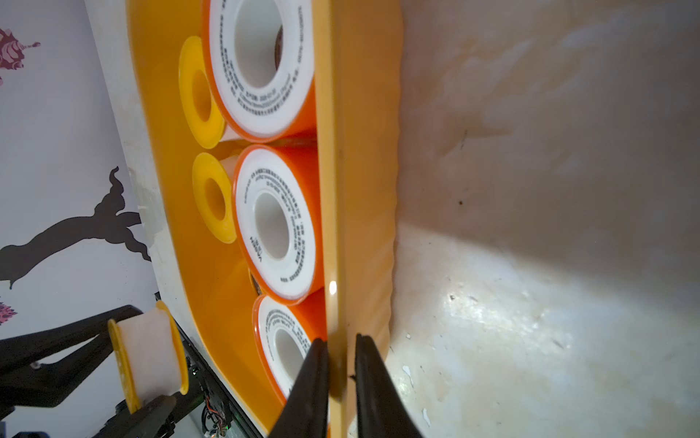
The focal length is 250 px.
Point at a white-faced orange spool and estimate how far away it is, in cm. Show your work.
Pixel: (275, 174)
Endpoints: (274, 147), (281, 302)
Apparent span = sqrt((281 - 274)^2 + (302 - 147)^2) = 155 px
Real span ≈ 7.0 cm
Distance from the camera = focal length * real span / apparent span = 250 * 7.0 / 155 = 11.3 cm
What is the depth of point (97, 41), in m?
0.462
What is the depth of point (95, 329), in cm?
16.1
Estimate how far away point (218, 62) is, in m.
0.115
